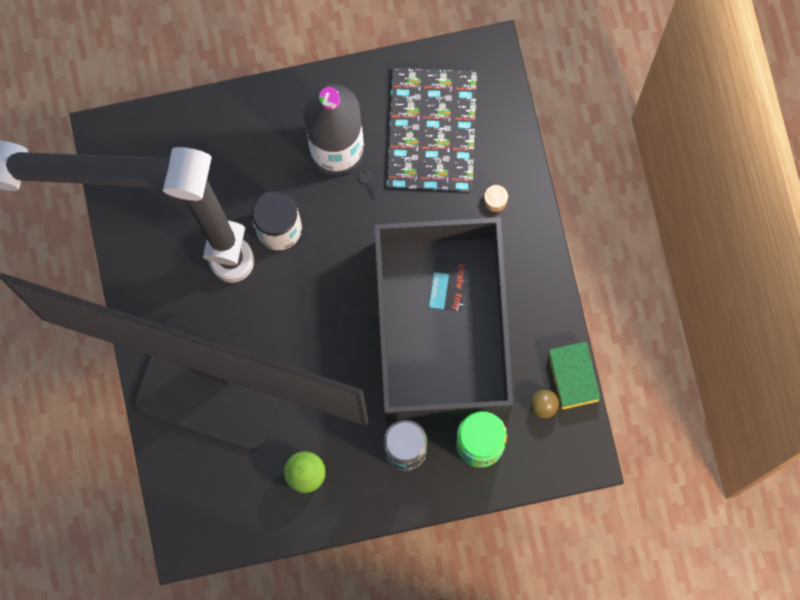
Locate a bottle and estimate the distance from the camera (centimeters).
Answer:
(334, 130), 308.3 centimeters

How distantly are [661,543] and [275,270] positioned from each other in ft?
3.872

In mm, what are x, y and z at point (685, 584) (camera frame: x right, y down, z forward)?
(572, 570, 4035)

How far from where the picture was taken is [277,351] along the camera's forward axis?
10.696 feet

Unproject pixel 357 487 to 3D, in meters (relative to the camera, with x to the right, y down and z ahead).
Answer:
(-0.068, 0.301, 3.227)

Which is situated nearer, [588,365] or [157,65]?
[588,365]

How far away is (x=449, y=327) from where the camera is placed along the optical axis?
327.3 centimetres

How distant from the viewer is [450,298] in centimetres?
328.1

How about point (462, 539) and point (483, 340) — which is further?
point (462, 539)

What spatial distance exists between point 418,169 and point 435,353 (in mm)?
307

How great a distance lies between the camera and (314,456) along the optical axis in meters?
3.192

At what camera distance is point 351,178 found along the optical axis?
332.5cm

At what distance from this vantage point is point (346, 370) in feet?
10.707

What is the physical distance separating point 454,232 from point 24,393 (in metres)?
1.264

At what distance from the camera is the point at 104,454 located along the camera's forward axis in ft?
13.434

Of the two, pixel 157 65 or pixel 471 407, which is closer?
pixel 471 407

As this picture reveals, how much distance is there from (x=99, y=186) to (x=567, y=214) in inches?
47.36

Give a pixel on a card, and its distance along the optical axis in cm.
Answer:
[449, 283], 328.6 cm

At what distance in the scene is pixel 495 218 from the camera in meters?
3.187
